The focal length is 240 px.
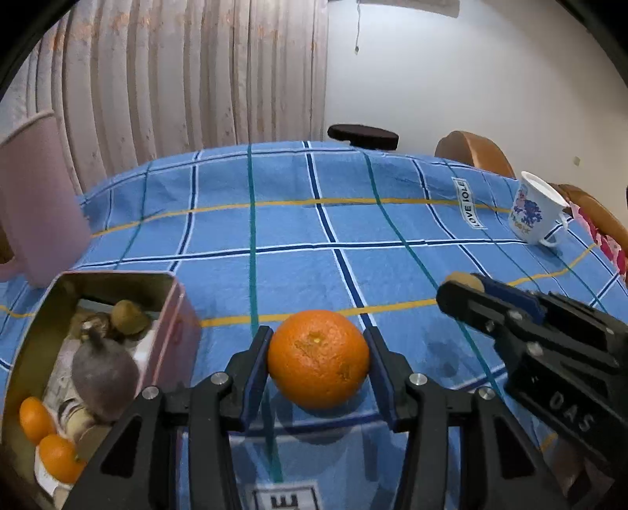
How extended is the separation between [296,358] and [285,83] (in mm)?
2068

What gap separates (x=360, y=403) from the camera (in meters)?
0.123

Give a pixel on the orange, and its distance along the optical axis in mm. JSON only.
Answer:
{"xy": [319, 359], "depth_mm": 89}

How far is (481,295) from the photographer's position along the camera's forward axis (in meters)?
0.097

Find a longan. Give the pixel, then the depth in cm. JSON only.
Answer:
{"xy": [130, 316], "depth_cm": 13.2}

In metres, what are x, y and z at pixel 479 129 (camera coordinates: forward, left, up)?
(1.678, -1.629, 1.405)

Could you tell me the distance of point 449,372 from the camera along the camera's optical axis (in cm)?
13.6

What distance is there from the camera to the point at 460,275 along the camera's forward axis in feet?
0.400

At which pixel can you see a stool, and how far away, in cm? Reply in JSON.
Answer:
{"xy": [363, 136], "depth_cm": 170.6}

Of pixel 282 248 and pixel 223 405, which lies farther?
pixel 282 248

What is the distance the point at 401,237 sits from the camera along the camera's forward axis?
25.0 centimetres

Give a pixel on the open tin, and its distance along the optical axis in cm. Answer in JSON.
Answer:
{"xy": [173, 310], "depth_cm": 11.8}

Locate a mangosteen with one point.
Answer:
(104, 373)

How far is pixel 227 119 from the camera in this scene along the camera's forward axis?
3.427 ft

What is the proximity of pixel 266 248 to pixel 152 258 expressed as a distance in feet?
0.407

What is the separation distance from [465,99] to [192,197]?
8.433 feet

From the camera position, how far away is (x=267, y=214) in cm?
26.4

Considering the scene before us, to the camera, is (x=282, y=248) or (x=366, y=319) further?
(x=282, y=248)

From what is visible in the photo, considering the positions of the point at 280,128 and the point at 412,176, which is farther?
the point at 280,128

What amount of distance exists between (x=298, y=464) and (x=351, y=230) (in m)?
0.218

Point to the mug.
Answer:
(536, 214)

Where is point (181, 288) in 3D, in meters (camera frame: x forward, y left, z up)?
(0.132, 0.083, -0.011)

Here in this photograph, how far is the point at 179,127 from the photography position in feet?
2.793
